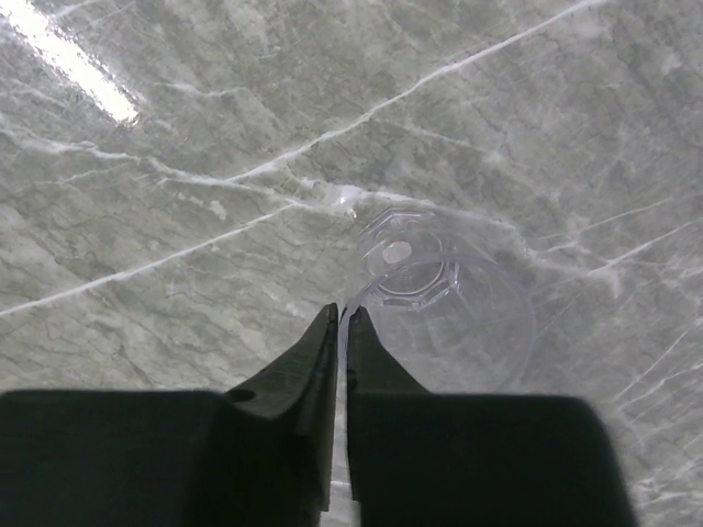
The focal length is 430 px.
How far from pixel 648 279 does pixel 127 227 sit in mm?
252

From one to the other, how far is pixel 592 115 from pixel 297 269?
145mm

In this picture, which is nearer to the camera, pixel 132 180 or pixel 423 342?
pixel 132 180

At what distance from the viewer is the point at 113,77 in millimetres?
162

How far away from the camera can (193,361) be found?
0.218 meters

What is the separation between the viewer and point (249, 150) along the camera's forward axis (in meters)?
0.178

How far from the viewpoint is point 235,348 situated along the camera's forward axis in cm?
21.7

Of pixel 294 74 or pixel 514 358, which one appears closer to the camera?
pixel 294 74

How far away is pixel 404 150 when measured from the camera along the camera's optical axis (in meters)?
0.182

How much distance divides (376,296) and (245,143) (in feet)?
0.302

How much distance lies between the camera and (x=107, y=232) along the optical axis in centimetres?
18.7

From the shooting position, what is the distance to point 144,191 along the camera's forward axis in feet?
0.594

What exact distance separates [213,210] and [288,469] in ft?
0.489

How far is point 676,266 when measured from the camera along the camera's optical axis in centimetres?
21.7

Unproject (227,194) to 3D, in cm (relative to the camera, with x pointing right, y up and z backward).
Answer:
(-5.6, 2.8, -18.4)

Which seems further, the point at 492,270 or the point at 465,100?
the point at 492,270

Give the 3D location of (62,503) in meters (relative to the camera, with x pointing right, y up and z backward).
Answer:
(-0.020, -0.017, -0.029)
